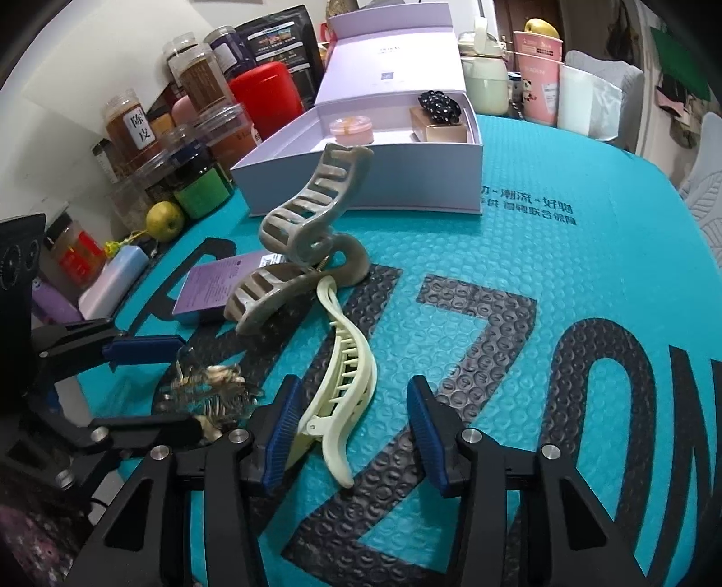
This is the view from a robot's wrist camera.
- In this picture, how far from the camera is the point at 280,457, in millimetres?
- 78 millimetres
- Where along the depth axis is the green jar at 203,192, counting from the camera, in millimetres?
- 281 millimetres
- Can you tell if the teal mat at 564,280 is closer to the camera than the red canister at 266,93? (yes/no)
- yes
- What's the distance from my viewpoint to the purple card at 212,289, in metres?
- 0.182 metres
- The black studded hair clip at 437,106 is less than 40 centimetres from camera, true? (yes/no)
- yes
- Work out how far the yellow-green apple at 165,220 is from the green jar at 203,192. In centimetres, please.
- 6.1 centimetres
